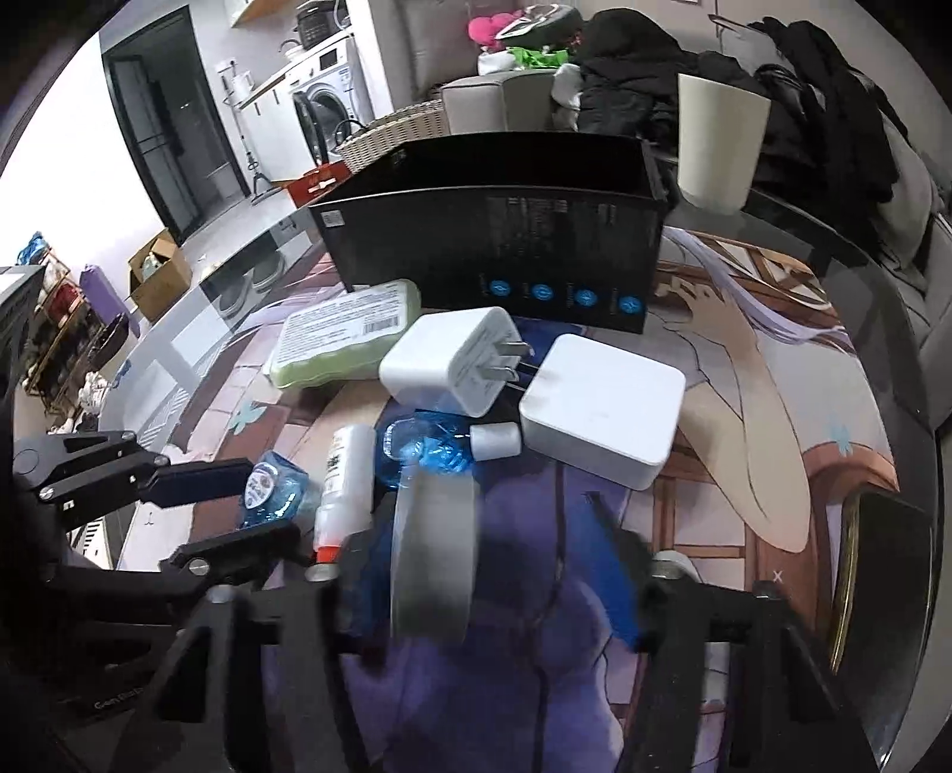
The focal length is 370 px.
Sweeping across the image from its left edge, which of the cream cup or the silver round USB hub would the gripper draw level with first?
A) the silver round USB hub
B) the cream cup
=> A) the silver round USB hub
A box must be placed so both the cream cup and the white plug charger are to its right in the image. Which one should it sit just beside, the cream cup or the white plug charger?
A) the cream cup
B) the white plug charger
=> B) the white plug charger
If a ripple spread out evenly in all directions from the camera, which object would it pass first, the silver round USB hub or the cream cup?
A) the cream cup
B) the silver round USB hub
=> B) the silver round USB hub
